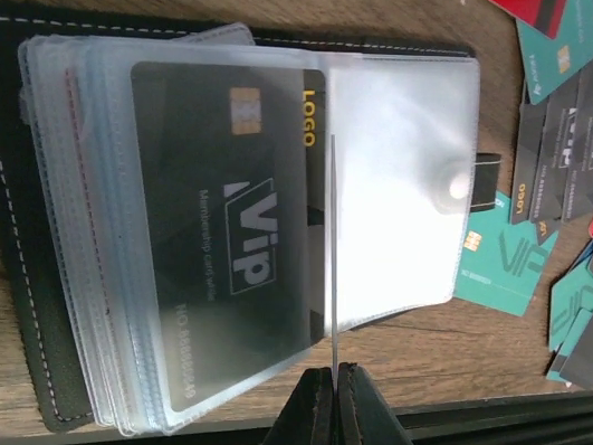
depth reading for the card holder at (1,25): 0.088m
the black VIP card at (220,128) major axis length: 0.084m
